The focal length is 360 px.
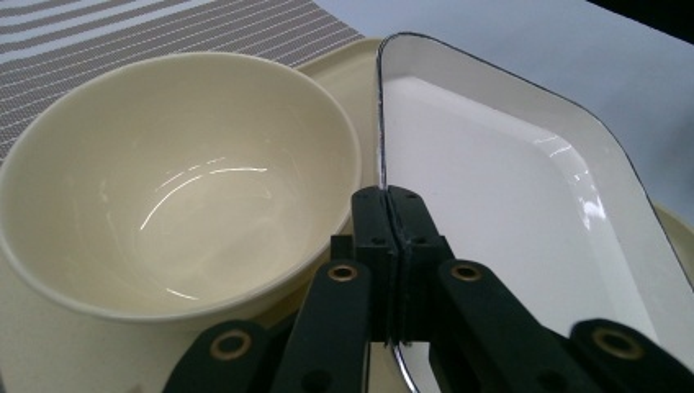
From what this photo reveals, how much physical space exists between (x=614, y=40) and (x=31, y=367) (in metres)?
0.491

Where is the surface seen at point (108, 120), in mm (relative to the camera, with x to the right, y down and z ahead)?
(-103, -33, 152)

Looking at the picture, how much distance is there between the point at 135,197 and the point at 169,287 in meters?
0.051

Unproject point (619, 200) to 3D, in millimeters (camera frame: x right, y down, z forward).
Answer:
(165, 2, 214)

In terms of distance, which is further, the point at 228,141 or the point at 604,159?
the point at 604,159

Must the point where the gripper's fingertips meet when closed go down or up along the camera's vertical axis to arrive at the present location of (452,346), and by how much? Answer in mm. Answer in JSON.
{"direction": "down", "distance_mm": 21}

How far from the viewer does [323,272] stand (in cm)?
7.3

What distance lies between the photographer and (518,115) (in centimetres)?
24.4

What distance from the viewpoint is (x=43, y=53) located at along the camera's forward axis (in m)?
0.251

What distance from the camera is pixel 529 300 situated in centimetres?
17.4

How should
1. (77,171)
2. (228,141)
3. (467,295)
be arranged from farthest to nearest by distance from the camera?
(228,141) → (77,171) → (467,295)

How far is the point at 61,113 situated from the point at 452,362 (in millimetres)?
159

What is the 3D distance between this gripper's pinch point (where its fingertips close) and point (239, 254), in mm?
92

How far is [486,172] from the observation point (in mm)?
210

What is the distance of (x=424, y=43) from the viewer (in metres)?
0.223

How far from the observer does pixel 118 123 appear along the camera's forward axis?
0.511 ft

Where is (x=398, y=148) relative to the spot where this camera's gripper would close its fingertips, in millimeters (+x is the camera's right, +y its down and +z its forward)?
(19, -34, 84)

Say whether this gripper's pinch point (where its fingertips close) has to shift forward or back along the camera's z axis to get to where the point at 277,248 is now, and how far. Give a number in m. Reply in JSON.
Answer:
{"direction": "forward", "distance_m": 0.067}

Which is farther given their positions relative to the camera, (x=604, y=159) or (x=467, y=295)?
(x=604, y=159)

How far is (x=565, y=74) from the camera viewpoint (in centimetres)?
30.4

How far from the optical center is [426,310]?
0.079 metres

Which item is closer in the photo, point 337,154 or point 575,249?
point 337,154

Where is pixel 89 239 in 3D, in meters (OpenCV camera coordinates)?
(-0.106, 0.018, 0.145)

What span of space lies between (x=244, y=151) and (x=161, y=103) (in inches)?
1.91

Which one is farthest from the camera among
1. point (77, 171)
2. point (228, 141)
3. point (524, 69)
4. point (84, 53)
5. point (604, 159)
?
point (524, 69)

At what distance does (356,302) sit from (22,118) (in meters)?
0.259

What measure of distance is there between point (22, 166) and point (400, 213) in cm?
12.9
